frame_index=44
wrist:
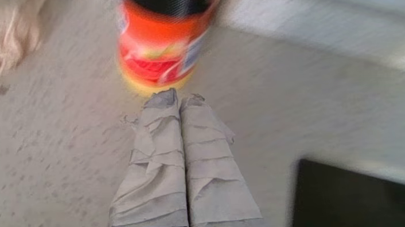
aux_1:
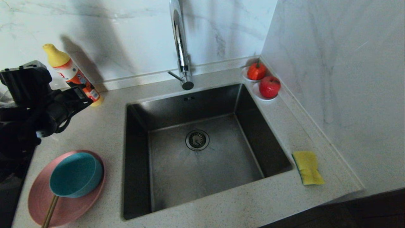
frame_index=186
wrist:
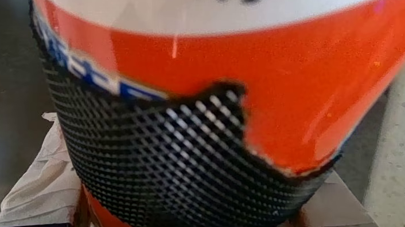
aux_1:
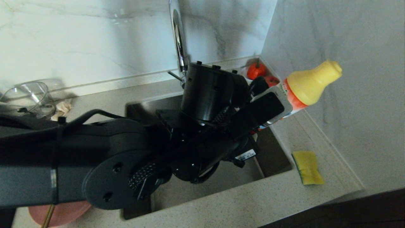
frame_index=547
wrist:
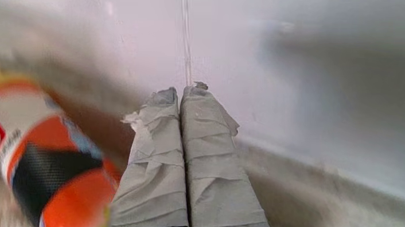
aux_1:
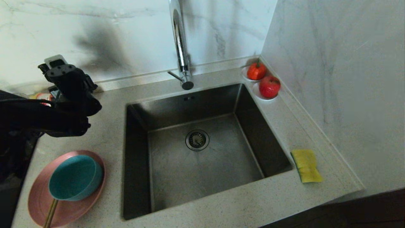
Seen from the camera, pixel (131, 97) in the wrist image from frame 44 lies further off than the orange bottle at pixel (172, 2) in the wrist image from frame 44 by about 83 mm.
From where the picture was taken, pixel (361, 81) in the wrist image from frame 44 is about 307 mm away.
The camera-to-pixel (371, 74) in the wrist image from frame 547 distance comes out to 153 mm.
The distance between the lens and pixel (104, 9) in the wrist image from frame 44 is 298 mm.
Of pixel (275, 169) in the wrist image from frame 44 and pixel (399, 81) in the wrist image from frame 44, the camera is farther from pixel (399, 81) in the wrist image from frame 44.
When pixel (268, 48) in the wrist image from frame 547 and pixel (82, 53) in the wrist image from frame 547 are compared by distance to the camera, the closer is pixel (268, 48) in the wrist image from frame 547.
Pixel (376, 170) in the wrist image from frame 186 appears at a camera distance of 275 mm.
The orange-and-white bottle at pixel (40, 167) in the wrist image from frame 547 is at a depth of 180 mm.
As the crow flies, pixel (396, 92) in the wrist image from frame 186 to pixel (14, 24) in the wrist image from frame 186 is 378 mm.
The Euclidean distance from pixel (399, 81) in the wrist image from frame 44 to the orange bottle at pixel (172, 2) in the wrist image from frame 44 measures 212 mm.
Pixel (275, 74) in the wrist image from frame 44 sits 295 mm from the camera.
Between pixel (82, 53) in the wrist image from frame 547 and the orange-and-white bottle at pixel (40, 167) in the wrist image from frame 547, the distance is 79 mm.
